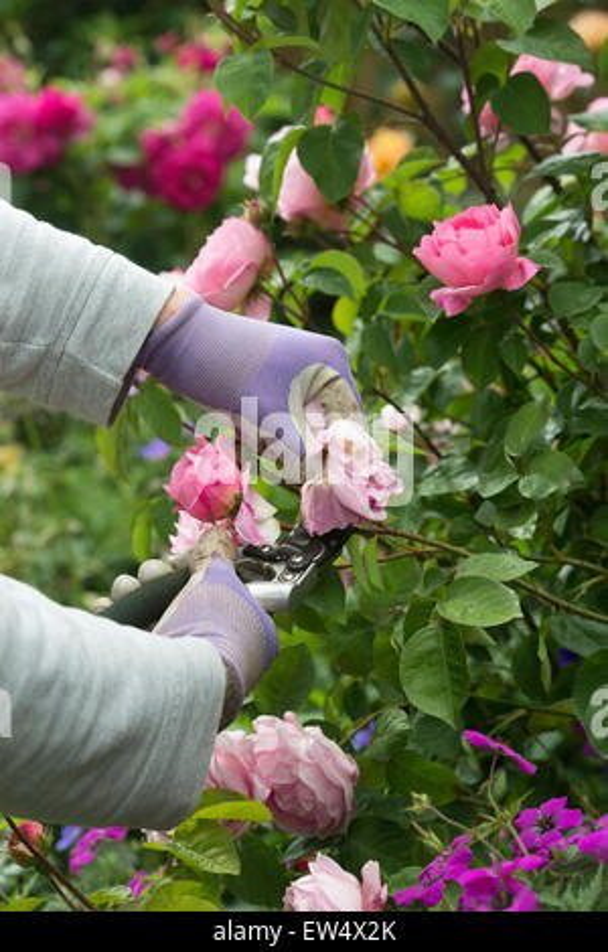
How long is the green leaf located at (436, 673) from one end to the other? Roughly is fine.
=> Approx. 7cm
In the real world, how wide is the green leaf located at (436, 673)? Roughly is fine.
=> Approx. 5cm
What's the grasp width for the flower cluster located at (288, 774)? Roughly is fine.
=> Approx. 11cm
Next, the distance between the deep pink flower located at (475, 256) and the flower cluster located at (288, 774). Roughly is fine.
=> Approx. 41cm
